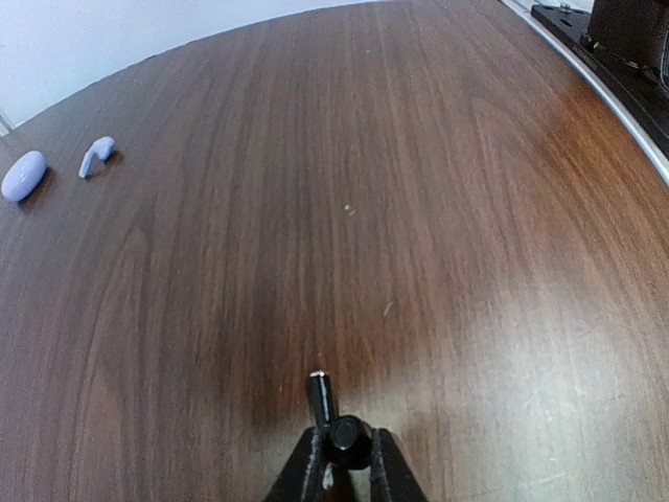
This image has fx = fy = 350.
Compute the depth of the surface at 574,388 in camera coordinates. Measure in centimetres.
The camera sees the surface at 574,388 at a depth of 9.4 centimetres.
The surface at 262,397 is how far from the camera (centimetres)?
Along the camera's viewing axis, the surface at 262,397 is 10.9 centimetres out.
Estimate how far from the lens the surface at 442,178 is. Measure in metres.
The estimated depth of the surface at 442,178 from the camera is 0.146 metres.
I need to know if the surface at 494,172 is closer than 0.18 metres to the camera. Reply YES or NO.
YES
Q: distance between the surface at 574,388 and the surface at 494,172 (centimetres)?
From the surface at 574,388 to the surface at 494,172 it is 9.6 centimetres.
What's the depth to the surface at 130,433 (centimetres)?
From where the picture was taken, the surface at 130,433 is about 10.6 centimetres away.
